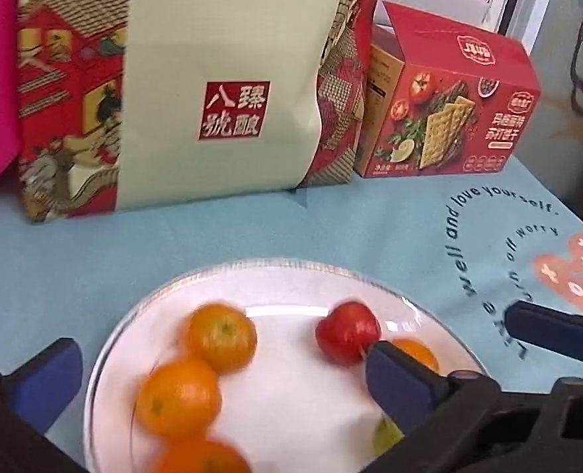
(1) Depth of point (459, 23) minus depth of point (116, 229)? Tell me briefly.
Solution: 121 mm farther.
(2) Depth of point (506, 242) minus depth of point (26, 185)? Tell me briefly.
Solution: 151 mm farther.
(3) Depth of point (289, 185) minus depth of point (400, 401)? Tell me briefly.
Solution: 255 mm farther.
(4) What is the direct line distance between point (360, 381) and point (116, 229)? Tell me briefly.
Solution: About 178 mm apart.
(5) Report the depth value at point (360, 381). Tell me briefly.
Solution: Point (360, 381) sits about 254 mm away.
